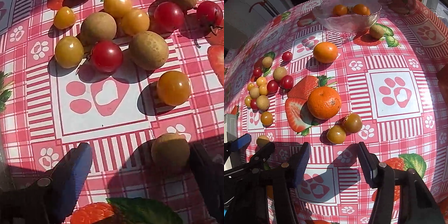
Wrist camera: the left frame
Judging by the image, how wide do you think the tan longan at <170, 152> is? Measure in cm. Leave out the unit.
2.4
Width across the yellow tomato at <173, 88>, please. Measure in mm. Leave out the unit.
23
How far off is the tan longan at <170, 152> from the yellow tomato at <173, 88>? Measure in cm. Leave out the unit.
4.0
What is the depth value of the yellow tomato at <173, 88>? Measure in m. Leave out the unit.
0.115
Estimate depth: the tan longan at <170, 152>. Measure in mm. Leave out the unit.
106
